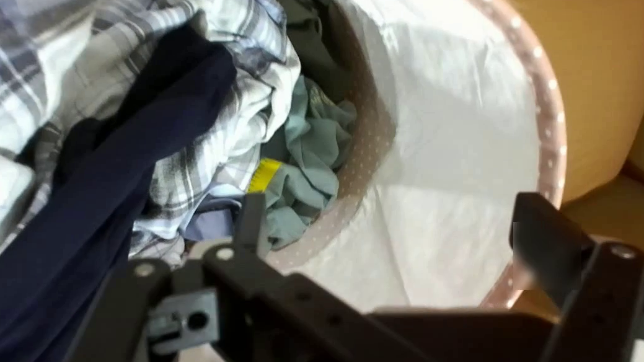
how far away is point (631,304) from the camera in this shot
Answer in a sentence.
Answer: The distance from the camera to point (631,304) is 3.6 in.
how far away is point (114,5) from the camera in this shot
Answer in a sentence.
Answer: The distance from the camera to point (114,5) is 10.5 in.
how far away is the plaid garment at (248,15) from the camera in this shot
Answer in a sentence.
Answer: The distance from the camera to the plaid garment at (248,15) is 13.1 in.
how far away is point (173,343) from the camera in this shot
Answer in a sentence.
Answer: The distance from the camera to point (173,343) is 4.4 in.
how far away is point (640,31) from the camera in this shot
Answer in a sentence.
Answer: The distance from the camera to point (640,31) is 39.5 in.
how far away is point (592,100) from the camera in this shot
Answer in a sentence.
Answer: The distance from the camera to point (592,100) is 40.7 in.
